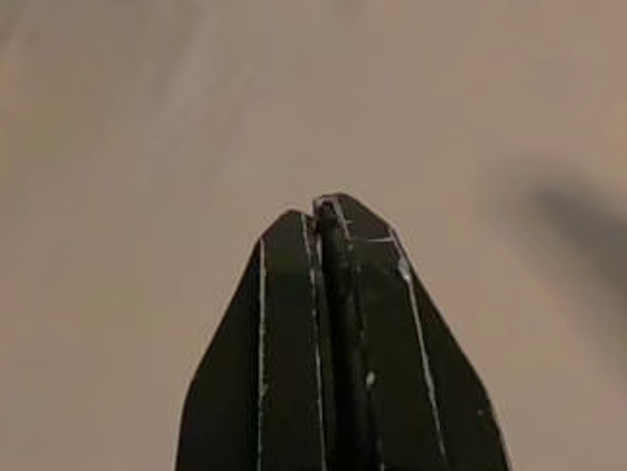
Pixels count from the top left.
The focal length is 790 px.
Question: I want to know how far the spot at [230, 176] is from the spot at [541, 265]. Give it in millimetres. Number only.
Answer: 247

Question: Find the distance between the spot at [502, 209] and the camera. Give it in millimetres. Number only.
Answer: 580

Question: Estimate the distance between the camera and the spot at [541, 265]. Give it in millimetres. Number only.
Answer: 549

Question: Looking at this photo, what's the depth of the spot at [170, 68], in millimetres? Number only.
Answer: 747

Question: does the camera sit more than 500 mm from the spot at [230, 178]
Answer: Yes.

Question: Tell me if the spot at [498, 460] is nearer to the camera than 130 mm.
Answer: Yes.

